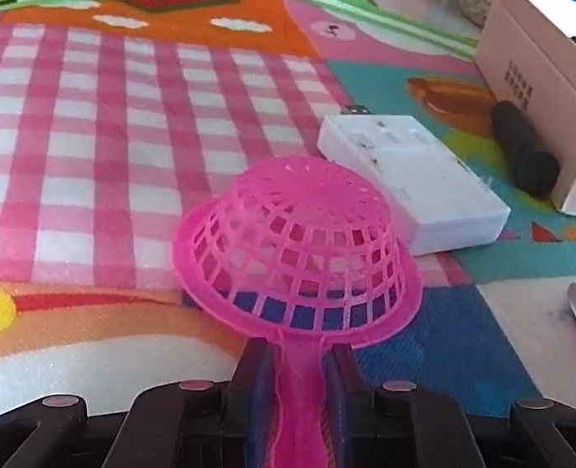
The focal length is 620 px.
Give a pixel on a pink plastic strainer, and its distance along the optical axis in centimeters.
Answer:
(298, 256), 16.1 centimeters

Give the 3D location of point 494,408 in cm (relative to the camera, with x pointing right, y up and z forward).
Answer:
(6.2, -5.3, 17.5)

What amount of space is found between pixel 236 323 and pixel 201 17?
274mm

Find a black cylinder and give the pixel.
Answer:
(523, 156)

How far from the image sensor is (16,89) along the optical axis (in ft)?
0.81

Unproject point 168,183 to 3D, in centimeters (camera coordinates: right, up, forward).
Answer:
(-4.4, 1.8, 22.5)

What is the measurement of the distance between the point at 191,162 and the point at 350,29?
0.23 m

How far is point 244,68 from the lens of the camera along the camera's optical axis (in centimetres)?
32.7

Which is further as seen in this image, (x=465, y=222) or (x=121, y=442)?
(x=465, y=222)

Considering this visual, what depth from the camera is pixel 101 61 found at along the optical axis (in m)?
0.29

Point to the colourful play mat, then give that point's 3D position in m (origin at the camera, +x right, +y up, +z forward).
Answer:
(91, 127), at (-0.079, 0.042, 0.239)

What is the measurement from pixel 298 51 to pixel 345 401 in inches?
11.72

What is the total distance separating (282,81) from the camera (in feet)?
1.07

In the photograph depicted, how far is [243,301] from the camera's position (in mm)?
166

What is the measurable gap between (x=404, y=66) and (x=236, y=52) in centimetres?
11.2

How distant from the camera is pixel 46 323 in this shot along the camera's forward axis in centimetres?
16.1

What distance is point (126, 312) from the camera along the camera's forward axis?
173 millimetres

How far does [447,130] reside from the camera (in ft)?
1.05

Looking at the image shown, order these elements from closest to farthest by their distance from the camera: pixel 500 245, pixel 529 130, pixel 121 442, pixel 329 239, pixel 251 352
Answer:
pixel 121 442 < pixel 251 352 < pixel 329 239 < pixel 500 245 < pixel 529 130

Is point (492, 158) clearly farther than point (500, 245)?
Yes
